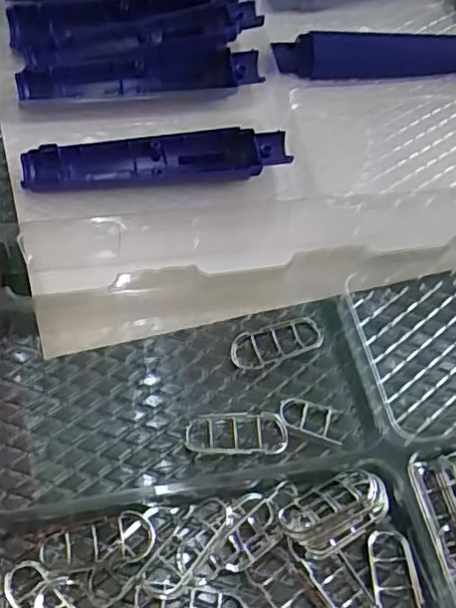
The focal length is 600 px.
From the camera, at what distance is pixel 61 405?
12.07 inches

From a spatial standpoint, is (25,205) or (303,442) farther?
(25,205)

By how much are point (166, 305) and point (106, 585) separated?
14.7 cm

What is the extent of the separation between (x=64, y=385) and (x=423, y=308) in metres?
0.21

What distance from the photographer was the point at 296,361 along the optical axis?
1.102 ft

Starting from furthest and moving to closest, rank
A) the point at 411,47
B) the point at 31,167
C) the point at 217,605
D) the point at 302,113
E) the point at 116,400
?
1. the point at 411,47
2. the point at 302,113
3. the point at 31,167
4. the point at 116,400
5. the point at 217,605

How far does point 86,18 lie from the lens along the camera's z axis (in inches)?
17.22

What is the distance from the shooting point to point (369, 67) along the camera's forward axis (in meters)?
0.46

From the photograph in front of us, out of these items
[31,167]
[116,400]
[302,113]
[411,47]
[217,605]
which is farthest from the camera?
[411,47]

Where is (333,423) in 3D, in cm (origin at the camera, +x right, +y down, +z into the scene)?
(5.5, 6.3, 31.9)

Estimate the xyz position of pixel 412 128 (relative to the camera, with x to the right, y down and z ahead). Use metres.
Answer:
(0.128, -0.122, 0.434)

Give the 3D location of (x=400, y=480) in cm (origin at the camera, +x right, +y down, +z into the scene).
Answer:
(8.5, 8.8, 30.0)

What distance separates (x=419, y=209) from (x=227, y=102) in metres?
0.15

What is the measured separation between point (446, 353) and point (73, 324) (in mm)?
214

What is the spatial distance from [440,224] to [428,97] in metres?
0.12

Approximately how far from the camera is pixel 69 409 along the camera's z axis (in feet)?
1.00

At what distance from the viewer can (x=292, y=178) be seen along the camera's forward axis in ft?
1.32

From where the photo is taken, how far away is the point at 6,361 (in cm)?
31.3

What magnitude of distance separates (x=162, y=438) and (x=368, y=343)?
0.425 feet

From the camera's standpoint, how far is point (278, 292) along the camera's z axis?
0.35 meters

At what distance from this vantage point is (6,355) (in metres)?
0.31

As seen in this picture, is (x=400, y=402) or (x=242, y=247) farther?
(x=242, y=247)

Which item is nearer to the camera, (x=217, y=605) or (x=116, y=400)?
(x=217, y=605)
